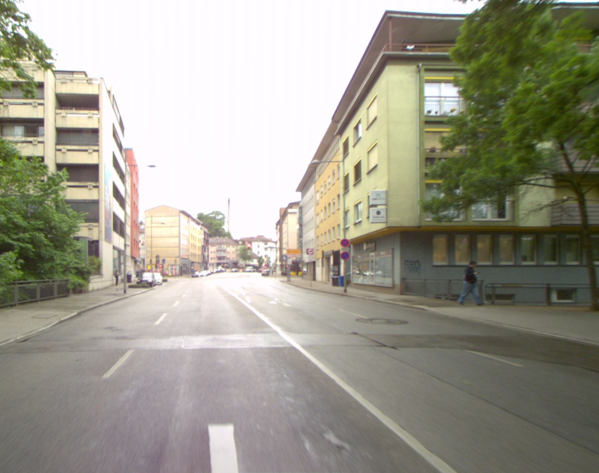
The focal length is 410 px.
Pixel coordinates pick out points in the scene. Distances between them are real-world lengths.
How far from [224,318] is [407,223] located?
1408 centimetres

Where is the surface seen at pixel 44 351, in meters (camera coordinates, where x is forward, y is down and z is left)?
(7.73, 2.52, 5.62)

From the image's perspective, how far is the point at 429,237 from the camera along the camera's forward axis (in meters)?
25.6

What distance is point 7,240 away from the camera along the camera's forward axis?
1630 cm

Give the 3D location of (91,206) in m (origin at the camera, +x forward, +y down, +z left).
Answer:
(31.66, -2.65, 17.71)

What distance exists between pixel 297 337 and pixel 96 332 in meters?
5.64

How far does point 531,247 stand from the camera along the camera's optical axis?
90.2ft

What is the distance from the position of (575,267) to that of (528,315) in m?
14.1

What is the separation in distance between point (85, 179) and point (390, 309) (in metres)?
27.5

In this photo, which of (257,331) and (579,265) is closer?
(257,331)

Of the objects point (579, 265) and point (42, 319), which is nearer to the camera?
point (42, 319)

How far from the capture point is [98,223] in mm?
31613

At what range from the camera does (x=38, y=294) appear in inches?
762

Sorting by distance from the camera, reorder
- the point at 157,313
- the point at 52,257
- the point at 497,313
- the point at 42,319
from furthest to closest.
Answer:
the point at 52,257
the point at 497,313
the point at 157,313
the point at 42,319

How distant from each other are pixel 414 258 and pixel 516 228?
536 centimetres

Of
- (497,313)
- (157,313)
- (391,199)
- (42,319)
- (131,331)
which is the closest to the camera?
(131,331)

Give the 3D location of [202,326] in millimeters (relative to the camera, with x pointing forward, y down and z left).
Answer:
(11270, 2614, 2881)

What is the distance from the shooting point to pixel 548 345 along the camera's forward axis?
1044cm

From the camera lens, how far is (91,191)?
31.7 m

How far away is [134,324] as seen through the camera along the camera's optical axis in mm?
11741

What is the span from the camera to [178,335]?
9774mm

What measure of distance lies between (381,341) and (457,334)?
259 cm

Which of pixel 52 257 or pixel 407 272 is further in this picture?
pixel 407 272
